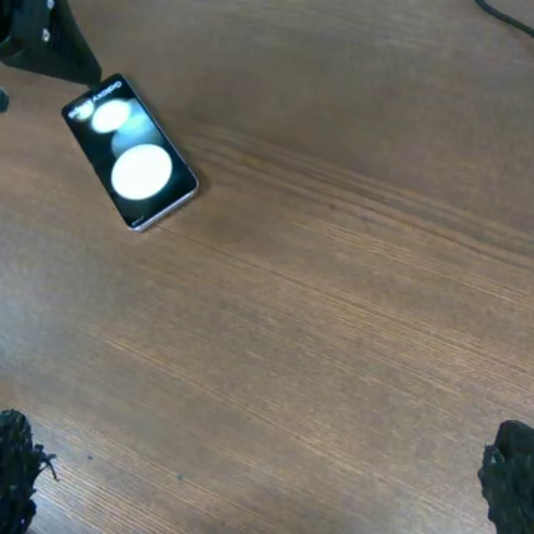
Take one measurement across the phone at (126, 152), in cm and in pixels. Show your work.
Actual span ~ 7.1 cm
Endpoints: (96, 173), (162, 130)
Span in pixels = sqrt((162 - 96)**2 + (173 - 130)**2) = 79 px
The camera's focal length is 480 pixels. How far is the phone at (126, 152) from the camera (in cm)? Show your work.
Distance = focal length * actual span / span in pixels = 480 * 7.1 / 79 = 43.1 cm
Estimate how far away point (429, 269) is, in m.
0.359
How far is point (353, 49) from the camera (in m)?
0.441
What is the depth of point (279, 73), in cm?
44.6
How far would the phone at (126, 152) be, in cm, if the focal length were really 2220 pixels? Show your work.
Distance = focal length * actual span / span in pixels = 2220 * 7.1 / 79 = 199.5 cm
